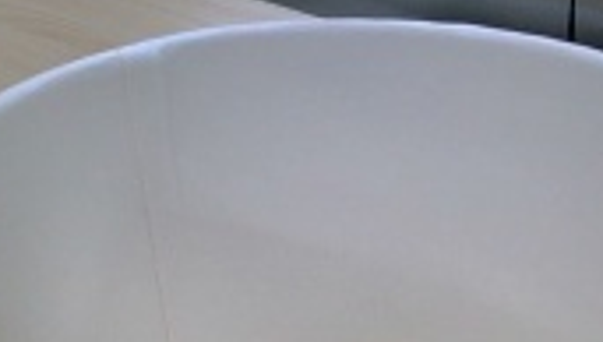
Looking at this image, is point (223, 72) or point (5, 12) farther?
point (5, 12)

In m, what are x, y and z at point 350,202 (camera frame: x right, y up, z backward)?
(0.007, -0.004, -0.109)

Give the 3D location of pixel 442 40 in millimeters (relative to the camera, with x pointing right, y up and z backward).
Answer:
(18, 17, -100)

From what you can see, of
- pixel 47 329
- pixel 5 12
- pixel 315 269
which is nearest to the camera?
pixel 47 329

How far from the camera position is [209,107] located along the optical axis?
10.3 cm

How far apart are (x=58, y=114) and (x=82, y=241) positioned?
0.016 meters

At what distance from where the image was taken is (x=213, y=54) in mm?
102

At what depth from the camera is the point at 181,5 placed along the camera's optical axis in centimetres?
48.2

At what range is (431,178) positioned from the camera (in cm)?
10.4

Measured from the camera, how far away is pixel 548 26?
156.7 cm

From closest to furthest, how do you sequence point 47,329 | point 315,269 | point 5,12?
point 47,329 < point 315,269 < point 5,12

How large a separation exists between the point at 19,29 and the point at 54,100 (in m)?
0.386

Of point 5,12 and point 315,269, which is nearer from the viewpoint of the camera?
point 315,269

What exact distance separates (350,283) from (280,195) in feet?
0.054

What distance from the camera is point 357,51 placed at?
4.02 inches

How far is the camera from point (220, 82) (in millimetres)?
103

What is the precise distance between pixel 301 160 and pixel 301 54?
0.049 feet

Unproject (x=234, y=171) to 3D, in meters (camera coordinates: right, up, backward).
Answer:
(-0.010, 0.000, -0.107)

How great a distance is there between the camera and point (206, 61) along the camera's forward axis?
10.2cm

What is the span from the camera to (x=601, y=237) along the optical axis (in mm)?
94
